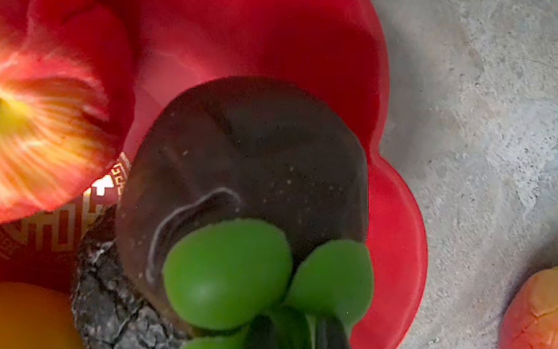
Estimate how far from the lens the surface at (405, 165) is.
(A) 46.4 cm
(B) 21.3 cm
(B)

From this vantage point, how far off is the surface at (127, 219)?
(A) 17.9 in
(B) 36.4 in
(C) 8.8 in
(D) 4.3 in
(D)

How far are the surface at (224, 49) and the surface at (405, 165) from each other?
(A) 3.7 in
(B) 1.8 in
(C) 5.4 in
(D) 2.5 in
(A)

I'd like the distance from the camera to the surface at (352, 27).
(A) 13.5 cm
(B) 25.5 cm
(A)

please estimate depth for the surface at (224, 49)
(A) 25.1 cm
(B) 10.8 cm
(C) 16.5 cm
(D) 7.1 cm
(C)

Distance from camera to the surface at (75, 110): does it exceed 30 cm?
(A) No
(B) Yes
(A)

